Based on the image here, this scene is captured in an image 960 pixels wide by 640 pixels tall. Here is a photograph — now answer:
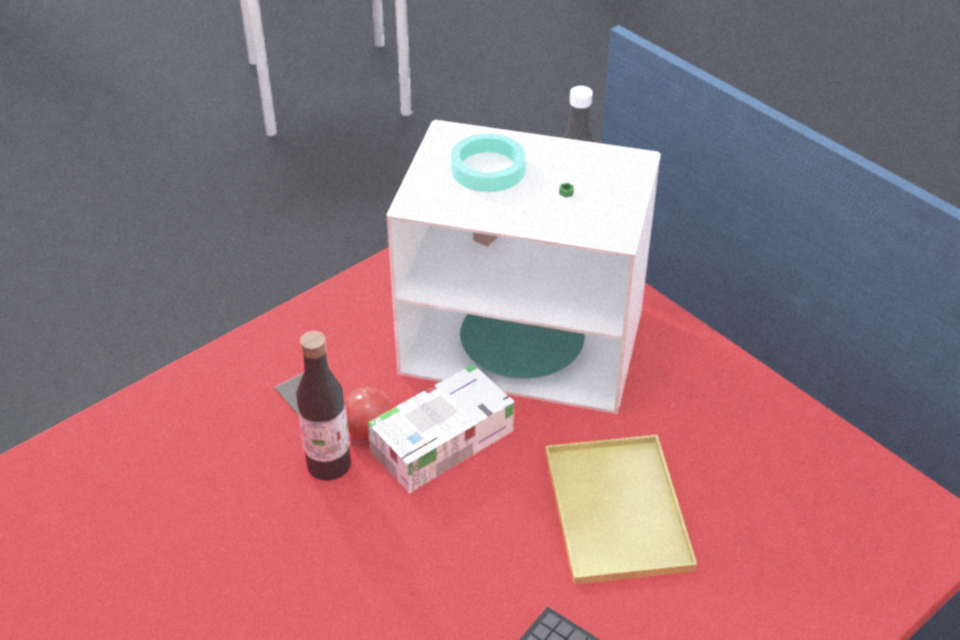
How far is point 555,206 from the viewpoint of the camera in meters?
1.597

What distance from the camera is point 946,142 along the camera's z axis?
11.106ft

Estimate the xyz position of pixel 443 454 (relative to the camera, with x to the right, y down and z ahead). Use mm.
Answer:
(-48, 176, 1625)

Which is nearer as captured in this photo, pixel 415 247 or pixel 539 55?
pixel 415 247

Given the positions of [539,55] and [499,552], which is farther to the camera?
[539,55]

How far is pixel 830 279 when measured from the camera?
1964 mm

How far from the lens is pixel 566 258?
1741 mm

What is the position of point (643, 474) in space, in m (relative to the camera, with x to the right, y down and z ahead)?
(0.216, 0.204, 1.644)

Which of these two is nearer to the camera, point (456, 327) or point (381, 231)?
point (456, 327)

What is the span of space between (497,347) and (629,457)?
0.881ft

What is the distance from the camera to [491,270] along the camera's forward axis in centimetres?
172.3

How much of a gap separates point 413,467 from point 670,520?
1.102 feet

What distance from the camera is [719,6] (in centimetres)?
392.3

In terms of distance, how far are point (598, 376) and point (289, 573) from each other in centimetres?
52.3

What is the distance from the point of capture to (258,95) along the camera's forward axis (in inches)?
140.07

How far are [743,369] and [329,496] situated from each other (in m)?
0.621

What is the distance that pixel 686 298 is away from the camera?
2.269m

